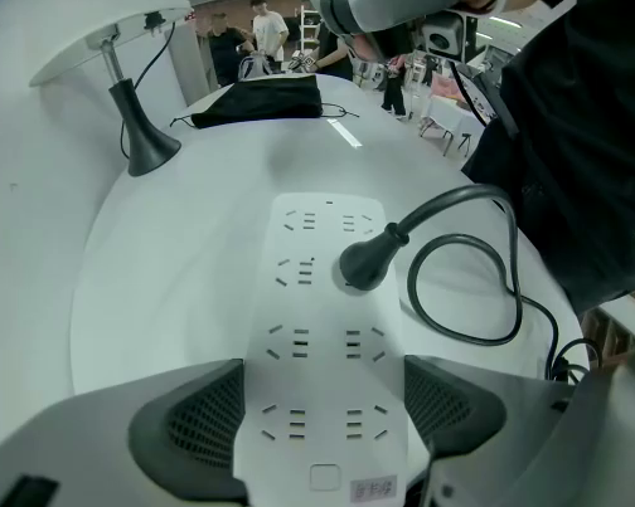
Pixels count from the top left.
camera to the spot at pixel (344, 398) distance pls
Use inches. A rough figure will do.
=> Maybe 3 inches.
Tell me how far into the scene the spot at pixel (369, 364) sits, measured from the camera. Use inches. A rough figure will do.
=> Looks like 4 inches.
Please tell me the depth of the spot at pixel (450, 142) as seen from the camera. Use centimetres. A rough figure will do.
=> I'd estimate 177 centimetres.
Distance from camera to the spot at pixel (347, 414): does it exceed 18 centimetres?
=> No
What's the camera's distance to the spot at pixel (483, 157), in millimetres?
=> Looks like 228 millimetres.
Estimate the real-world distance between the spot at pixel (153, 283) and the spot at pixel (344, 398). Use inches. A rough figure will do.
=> 7 inches
